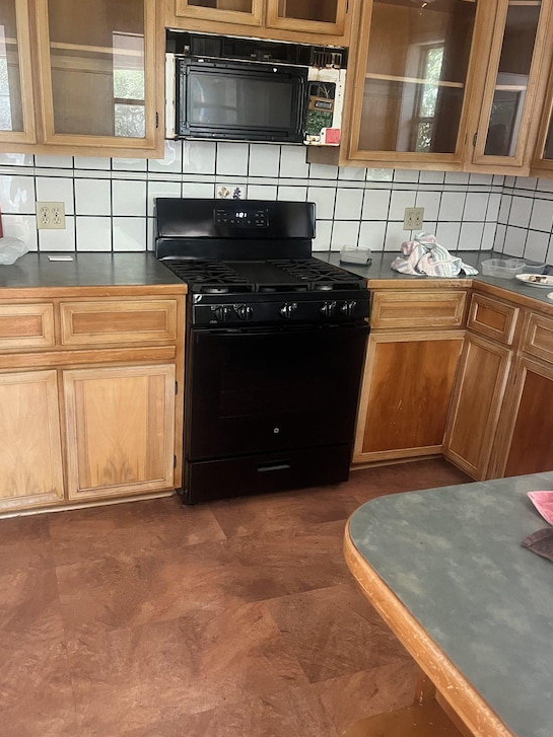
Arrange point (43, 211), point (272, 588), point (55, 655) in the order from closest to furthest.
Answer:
point (55, 655) → point (272, 588) → point (43, 211)

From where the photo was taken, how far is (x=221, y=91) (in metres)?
2.30

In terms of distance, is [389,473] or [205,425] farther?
[389,473]

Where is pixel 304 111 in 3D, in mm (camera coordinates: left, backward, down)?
(-107, -2418, -979)

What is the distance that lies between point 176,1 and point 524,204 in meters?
1.85

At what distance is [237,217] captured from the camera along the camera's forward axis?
270cm

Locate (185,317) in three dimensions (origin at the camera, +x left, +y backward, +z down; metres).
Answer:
(0.32, -2.22, -0.18)

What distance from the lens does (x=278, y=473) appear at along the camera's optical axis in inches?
98.8

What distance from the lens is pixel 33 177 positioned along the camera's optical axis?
2.42 m

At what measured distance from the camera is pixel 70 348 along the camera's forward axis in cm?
211

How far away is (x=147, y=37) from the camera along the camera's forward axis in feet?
7.13

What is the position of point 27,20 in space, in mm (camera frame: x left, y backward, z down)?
(805, -2037, -1126)

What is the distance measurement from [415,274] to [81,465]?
151 cm

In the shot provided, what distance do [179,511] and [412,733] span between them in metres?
1.53

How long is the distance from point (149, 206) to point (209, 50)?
0.66 meters

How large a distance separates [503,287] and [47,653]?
2.02 meters

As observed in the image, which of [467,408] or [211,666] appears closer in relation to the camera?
[211,666]

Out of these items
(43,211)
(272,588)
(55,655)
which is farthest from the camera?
(43,211)

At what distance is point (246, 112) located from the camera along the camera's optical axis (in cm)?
235

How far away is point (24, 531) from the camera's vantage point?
7.24ft

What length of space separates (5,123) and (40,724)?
1.83 meters

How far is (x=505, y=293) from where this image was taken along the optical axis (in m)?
2.44
